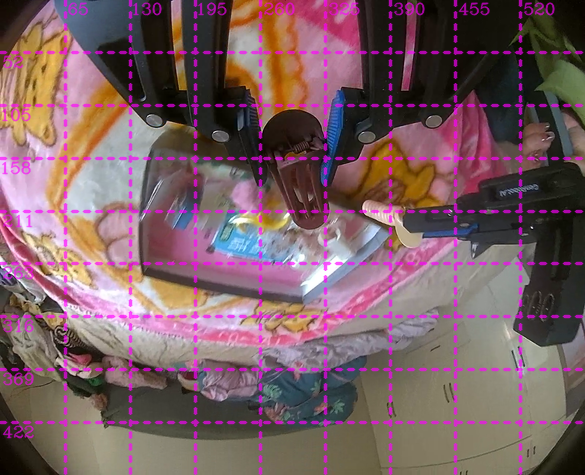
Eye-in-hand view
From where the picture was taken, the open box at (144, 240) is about 25.6cm away.
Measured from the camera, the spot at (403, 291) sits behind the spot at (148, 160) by 45.1cm.
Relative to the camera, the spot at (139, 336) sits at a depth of 64.8cm.
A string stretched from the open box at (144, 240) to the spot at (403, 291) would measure 66.3cm.
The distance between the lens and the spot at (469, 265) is 59.6cm.
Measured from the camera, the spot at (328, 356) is 92.9cm away.
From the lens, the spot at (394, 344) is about 97.9cm away.
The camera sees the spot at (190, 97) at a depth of 5.6cm.
